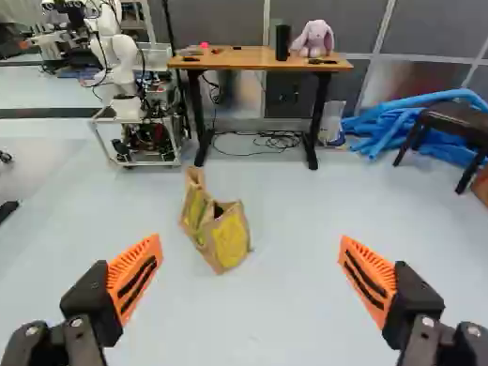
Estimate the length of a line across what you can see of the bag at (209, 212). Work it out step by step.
Real size: about 51.0 cm
Edge pixels: (186, 181), (244, 259)
Size in the image = sqrt((244 - 186)^2 + (259 - 181)^2) = 97 px
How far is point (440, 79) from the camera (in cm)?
179.2
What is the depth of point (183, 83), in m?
1.775
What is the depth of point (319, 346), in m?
0.849
